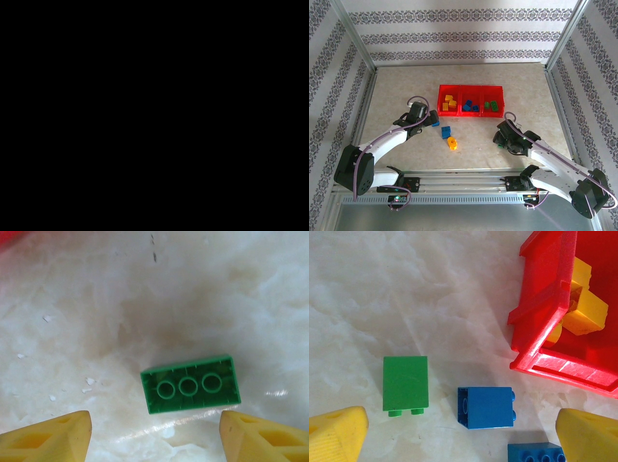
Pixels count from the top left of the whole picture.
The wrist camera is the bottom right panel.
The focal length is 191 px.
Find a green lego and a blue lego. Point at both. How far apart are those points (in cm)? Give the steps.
Green lego: at (406, 383), depth: about 13.6 cm
Blue lego: at (485, 407), depth: about 14.8 cm
Offset in the image plane: about 6.2 cm
Depth offset = 14.8 - 13.6 = 1.2 cm
Distance = sqrt(offset in the image plane^2 + depth offset^2) = sqrt(6.2^2 + 1.2^2) = 6.3 cm
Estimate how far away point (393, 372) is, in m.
0.135
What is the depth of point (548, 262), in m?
0.169
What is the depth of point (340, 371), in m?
0.154
